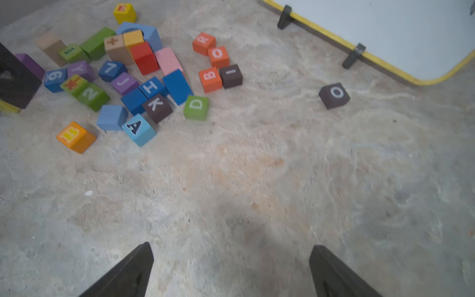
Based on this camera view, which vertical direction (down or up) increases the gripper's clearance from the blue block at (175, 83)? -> Down.
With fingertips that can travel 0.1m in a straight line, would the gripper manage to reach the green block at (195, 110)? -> No.
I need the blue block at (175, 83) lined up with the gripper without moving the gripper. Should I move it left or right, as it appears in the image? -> Right.
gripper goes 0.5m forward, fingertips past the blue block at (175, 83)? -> Yes.
